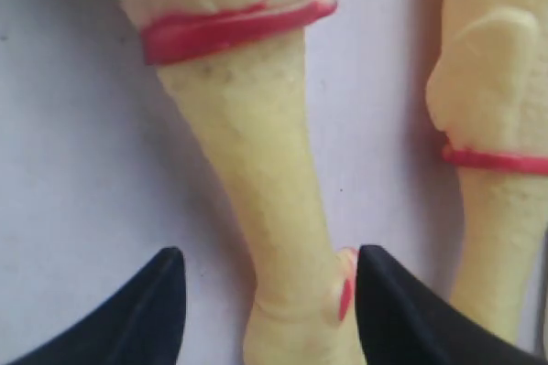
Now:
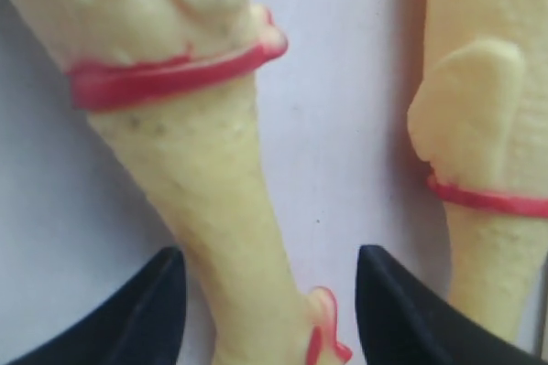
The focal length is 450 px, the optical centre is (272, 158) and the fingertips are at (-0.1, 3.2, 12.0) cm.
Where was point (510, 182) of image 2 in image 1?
[522, 142]
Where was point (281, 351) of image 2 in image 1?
[319, 297]
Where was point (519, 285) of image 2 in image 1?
[529, 241]
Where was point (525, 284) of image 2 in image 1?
[535, 239]
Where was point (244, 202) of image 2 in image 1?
[291, 151]
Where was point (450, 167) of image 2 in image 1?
[465, 133]
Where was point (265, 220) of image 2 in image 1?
[307, 172]
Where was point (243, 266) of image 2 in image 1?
[287, 213]
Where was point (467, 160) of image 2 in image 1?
[482, 124]
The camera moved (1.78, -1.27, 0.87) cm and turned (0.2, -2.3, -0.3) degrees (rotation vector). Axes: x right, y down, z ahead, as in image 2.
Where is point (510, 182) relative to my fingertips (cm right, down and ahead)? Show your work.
In image 1: (522, 142)
Lens distortion: small
Without the rotation = (522, 142) rotated by (-0.2, 2.3, 0.3) degrees = (546, 145)
Parallax in y = 145 - 182 = -37 px
Pixels from centre = 145 - 158 = -13 px
Depth = (focal length * move down - pixels from centre * move ahead) / parallax = (450 * (-1.27) - (-13) * 0.87) / (-37) = (-571.5 - (-11.31)) / (-37) = -560.19 / (-37) = 15.1 cm
Right of the camera = (x - centre x) * depth / focal length = (510 - 272) * 15.1 / 450 = 8.0 cm
Down from the camera = (y - centre y) * depth / focal length = (182 - 158) * 15.1 / 450 = 0.8 cm
From the fingertips = (right, down, depth) - fingertips = (8.0, 0.8, 15.1) - (-0.1, 3.2, 12.0) = (8.1, -2.4, 3.1) cm
Would the fingertips close on that exact spot? no
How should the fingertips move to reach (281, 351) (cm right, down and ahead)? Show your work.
In image 1: (319, 297)
Lens distortion: small
Without the rotation = (319, 297) rotated by (-0.2, 2.3, 0.3) degrees = (337, 300)
Parallax in x = 337 - 281 = 56 px
Pixels from centre = 337 - 272 = 65 px
Depth = (focal length * move right - pixels from centre * move ahead) / parallax = (450 * 1.78 - 65 * 0.87) / 56 = (801 - 56.55) / 56 = 744.45 / 56 = 13.3 cm
Right of the camera = (x - centre x) * depth / focal length = (281 - 272) * 13.3 / 450 = 0.3 cm
Down from the camera = (y - centre y) * depth / focal length = (351 - 158) * 13.3 / 450 = 5.7 cm
From the fingertips = (right, down, depth) - fingertips = (0.3, 5.7, 13.3) - (-0.1, 3.2, 12.0) = (0.4, 2.5, 1.3) cm
Would the fingertips close on that exact spot? no
